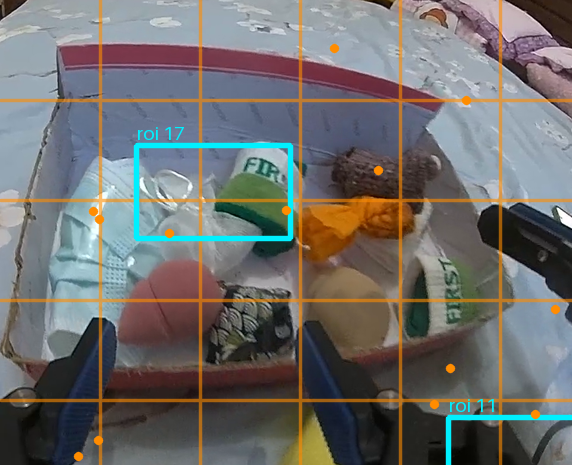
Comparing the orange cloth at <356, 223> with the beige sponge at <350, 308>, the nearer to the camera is the beige sponge.
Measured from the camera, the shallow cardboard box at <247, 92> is 225 mm away.
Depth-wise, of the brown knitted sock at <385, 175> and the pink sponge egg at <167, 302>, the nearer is the pink sponge egg.
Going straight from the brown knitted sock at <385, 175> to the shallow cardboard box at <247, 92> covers 102 mm.
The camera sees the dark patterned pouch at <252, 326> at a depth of 159 mm.
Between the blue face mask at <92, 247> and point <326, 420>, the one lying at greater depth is the blue face mask at <92, 247>.
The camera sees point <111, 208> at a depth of 176 mm.
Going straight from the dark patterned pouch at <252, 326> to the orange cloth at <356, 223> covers 84 mm.
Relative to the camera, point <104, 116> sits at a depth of 206 mm.
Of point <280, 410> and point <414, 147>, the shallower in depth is point <280, 410>.
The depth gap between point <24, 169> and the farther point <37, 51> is 149 mm.
